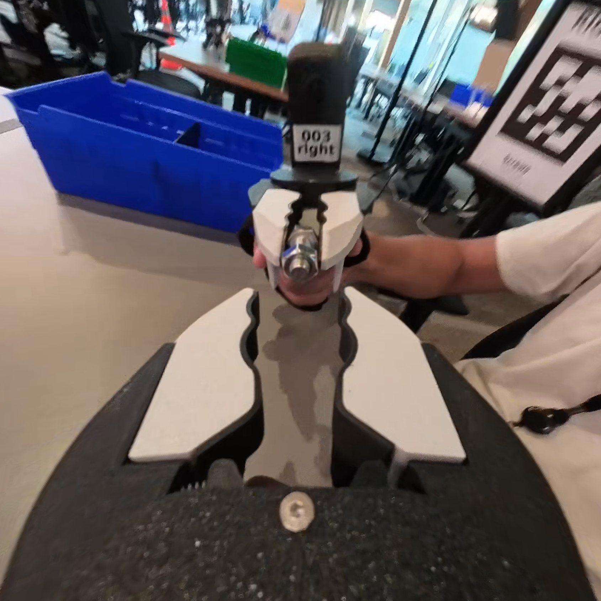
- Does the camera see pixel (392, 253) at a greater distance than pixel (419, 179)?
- nope
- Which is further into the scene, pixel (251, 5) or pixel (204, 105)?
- pixel (251, 5)
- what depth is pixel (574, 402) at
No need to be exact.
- 33 cm
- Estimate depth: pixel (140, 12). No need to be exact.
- 416 cm
